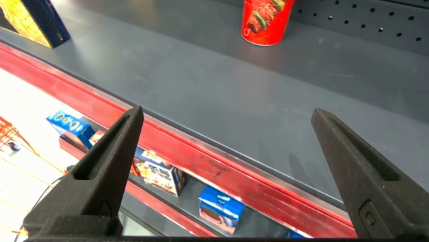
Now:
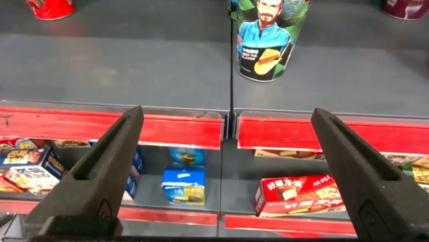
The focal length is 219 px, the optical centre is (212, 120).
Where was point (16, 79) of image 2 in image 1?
[229, 116]
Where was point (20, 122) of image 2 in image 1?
[234, 172]
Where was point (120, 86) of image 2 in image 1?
hidden
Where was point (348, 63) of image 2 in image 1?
out of view
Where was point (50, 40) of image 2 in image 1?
[254, 73]
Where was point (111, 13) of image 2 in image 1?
[312, 55]
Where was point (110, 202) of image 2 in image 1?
on the gripper
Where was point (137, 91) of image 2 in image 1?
hidden
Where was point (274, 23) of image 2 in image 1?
out of view
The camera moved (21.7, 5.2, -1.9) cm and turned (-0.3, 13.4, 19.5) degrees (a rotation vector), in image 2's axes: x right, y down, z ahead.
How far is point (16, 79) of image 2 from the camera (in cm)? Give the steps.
Same point in image 1: (229, 116)
Lens distortion: small
Without the rotation = (229, 116) rotated by (0.3, -13.4, -19.5) degrees = (176, 118)
Disparity in x = 176 − 16 = 160 px
Pixels from centre = 176 − 212 = -36 px
Depth = (focal length × move right − pixels from centre × move ahead) ÷ disparity = (219 × 21.7 − (-36) × (-1.9)) ÷ 160 = (4752.3 − 68.4) ÷ 160 = 4683.9 ÷ 160 = 29.3 cm
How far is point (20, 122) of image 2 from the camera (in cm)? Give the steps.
Same point in image 1: (234, 172)
Lens distortion: small
Without the rotation = (234, 172) rotated by (0.3, -13.4, -19.5) degrees = (199, 169)
Disparity in x = 199 − 20 = 179 px
Pixels from centre = 199 − 212 = -13 px
Depth = (focal length × move right − pixels from centre × move ahead) ÷ disparity = (219 × 21.7 − (-13) × (-1.9)) ÷ 179 = (4752.3 − 24.7) ÷ 179 = 4727.6 ÷ 179 = 26.4 cm
